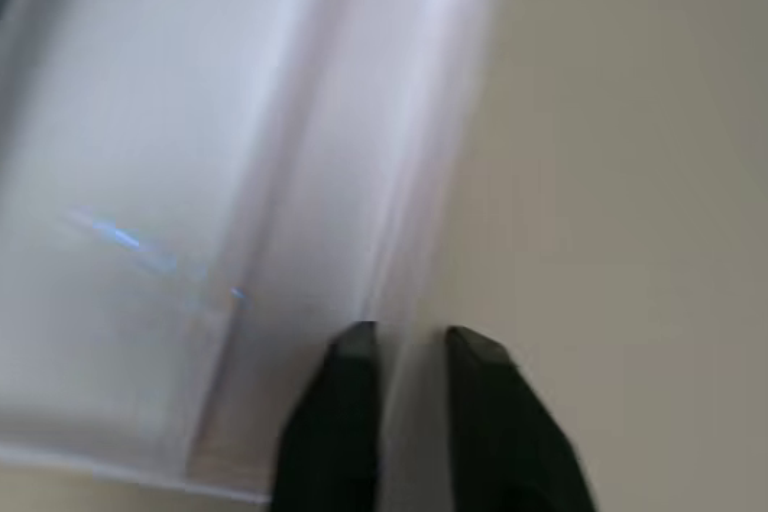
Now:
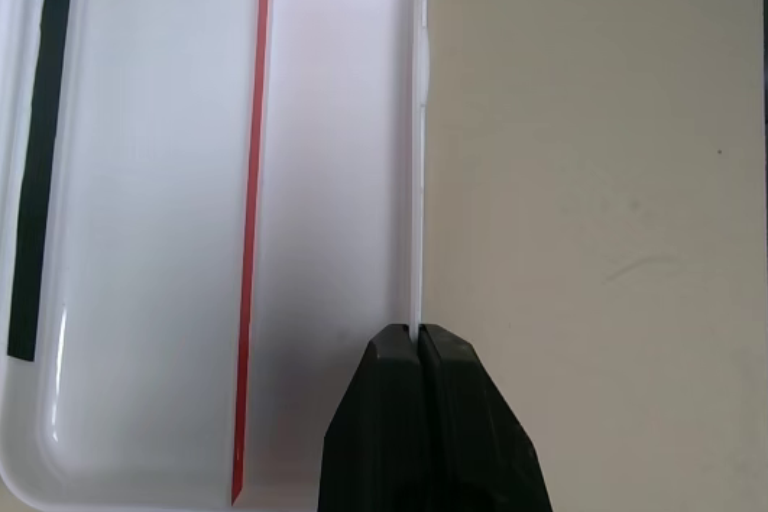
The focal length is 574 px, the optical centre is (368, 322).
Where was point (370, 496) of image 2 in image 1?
on the gripper
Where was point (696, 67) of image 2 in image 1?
out of view
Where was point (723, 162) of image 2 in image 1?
out of view
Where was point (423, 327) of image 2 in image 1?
on the gripper
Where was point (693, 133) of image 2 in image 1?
out of view
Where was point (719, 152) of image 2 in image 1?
out of view
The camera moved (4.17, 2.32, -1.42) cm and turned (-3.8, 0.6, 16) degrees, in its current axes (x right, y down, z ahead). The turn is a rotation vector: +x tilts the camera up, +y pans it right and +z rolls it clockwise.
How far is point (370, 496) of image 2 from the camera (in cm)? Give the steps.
Match in image 1: it moves with the camera, so can't triangulate
Depth ≈ 7.3 cm
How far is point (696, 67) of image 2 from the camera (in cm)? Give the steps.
Match in image 1: out of view, so can't triangulate
Depth ≈ 13.7 cm
